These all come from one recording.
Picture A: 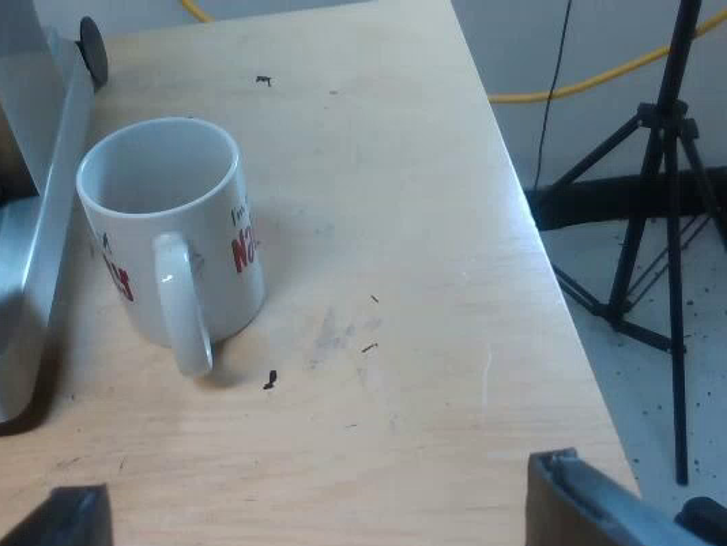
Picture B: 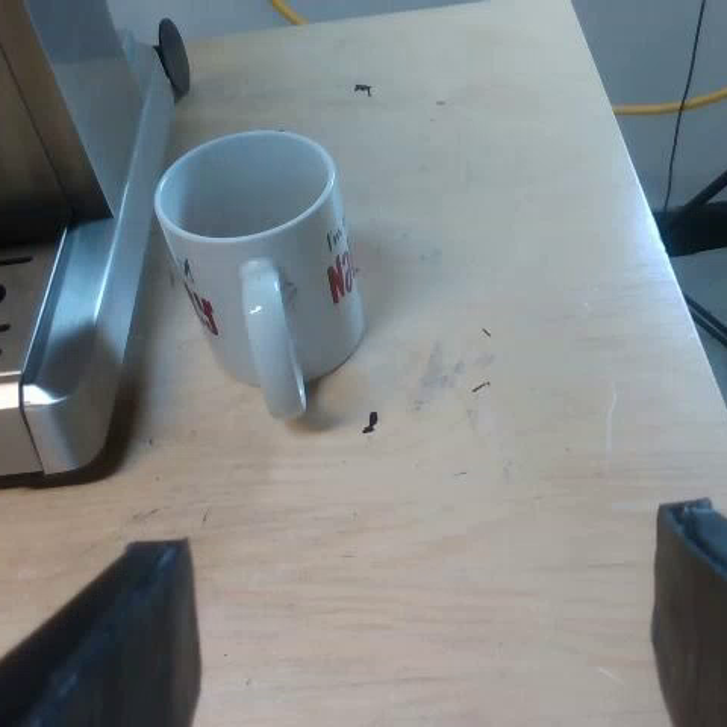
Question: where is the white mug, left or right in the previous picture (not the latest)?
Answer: left

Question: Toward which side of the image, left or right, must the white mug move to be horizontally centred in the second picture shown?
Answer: right

